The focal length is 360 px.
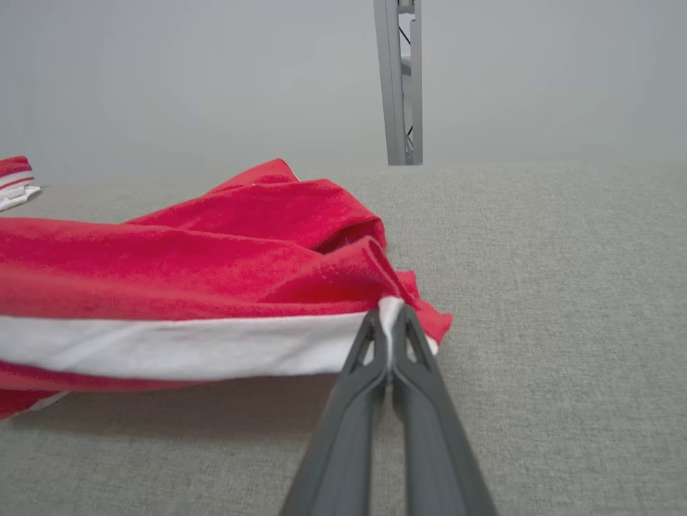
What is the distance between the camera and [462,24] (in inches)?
20.11

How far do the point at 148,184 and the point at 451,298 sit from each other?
385 millimetres

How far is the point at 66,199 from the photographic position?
1.408 ft

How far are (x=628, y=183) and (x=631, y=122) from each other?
0.334 metres

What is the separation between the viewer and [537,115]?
554 millimetres

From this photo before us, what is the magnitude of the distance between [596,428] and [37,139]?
3.476 feet

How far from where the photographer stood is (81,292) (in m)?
0.156

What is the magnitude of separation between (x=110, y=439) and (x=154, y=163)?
73.3 centimetres

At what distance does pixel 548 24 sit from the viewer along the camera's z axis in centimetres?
47.7

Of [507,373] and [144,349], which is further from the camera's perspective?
[507,373]

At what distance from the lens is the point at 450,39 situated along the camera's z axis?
52.7 centimetres

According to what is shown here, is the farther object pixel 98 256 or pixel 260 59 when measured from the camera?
pixel 260 59

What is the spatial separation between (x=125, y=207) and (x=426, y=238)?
0.303 metres

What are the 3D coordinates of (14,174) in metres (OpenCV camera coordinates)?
(-0.405, -0.103, 0.471)

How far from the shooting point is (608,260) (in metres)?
0.212

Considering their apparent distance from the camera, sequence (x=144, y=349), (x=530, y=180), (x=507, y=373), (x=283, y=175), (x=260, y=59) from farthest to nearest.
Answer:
(x=260, y=59)
(x=530, y=180)
(x=283, y=175)
(x=507, y=373)
(x=144, y=349)

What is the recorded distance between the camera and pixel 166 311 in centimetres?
14.2

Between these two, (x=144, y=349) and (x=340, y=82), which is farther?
(x=340, y=82)

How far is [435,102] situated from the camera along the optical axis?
23.30 inches

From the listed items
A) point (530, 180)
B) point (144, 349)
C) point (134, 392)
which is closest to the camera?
point (144, 349)

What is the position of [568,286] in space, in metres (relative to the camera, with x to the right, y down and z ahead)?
(0.132, 0.017, 0.198)

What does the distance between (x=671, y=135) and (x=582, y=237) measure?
0.486m

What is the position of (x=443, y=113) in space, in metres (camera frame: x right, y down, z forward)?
(0.170, -0.248, 0.599)
